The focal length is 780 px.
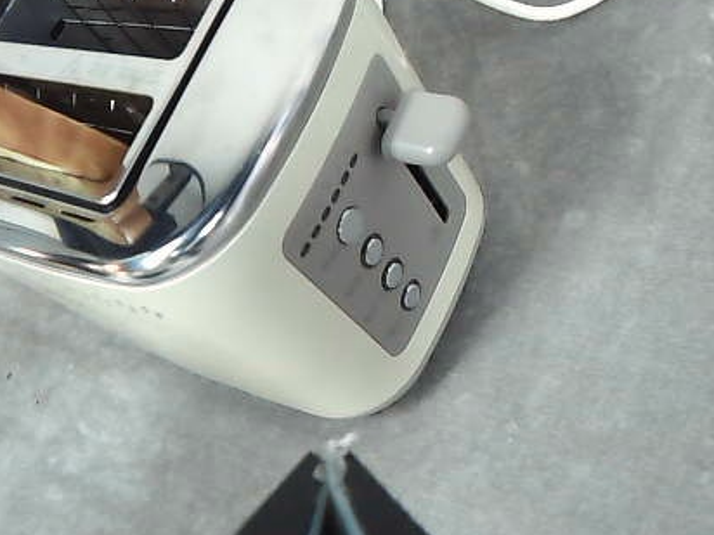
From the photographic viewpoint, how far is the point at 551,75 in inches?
17.46

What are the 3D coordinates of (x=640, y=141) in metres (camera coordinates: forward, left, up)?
(0.402, -0.142, 0.063)

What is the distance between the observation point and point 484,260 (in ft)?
1.342

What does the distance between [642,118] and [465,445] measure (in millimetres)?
189

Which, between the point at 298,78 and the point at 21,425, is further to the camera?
the point at 21,425

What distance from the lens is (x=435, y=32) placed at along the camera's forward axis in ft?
1.631

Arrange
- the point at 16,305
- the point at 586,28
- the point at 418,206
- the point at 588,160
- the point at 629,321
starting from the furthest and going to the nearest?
the point at 16,305 > the point at 586,28 > the point at 588,160 > the point at 629,321 > the point at 418,206

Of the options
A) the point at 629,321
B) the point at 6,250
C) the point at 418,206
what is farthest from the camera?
the point at 629,321

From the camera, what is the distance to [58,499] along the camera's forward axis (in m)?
0.457

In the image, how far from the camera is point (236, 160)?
0.255 meters

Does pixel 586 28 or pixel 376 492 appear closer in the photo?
pixel 376 492

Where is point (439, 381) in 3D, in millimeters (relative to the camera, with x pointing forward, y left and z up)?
(388, -41, -57)

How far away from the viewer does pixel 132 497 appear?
0.436m

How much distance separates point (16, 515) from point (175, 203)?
310mm

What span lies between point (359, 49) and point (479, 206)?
0.429 ft

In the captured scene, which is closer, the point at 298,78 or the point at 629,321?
the point at 298,78

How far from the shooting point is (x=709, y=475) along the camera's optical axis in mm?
320

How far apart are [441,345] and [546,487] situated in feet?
0.292

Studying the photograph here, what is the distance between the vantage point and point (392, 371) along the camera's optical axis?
354mm

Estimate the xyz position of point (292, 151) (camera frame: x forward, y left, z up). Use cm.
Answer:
(26.1, 2.2, 3.8)

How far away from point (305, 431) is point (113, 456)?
0.129m

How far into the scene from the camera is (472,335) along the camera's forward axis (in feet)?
1.288

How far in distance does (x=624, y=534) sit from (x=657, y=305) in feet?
0.342
